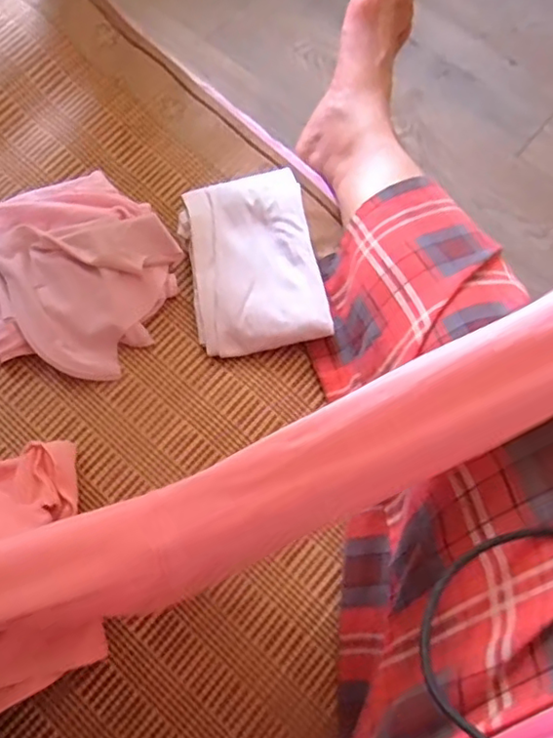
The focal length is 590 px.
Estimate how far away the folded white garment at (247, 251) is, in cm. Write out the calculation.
Endpoints: (232, 179), (272, 350)
True size ~ 14.7 cm
Size in the image = sqrt((272 - 232)**2 + (350 - 179)**2) = 176 px
Distance = focal length * true size / size in the image = 590 * 14.7 / 176 = 49.3 cm
